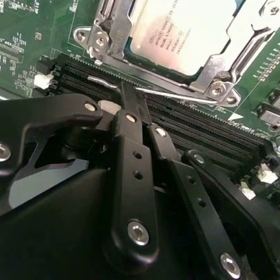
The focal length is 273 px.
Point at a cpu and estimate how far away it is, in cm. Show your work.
Position in the image: (188, 19)
Edge pixels: (143, 8), (225, 45)
Span in the image = √((225 − 143)² + (45 − 8)²) = 90 px
Actual span ≈ 4.5 cm
Distance = focal length × actual span ÷ span in the image = 273 × 4.5 ÷ 90 = 13.7 cm
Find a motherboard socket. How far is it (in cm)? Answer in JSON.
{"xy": [97, 39], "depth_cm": 15.2}
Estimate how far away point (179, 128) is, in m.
0.178
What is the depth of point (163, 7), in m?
0.131
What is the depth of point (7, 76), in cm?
19.1
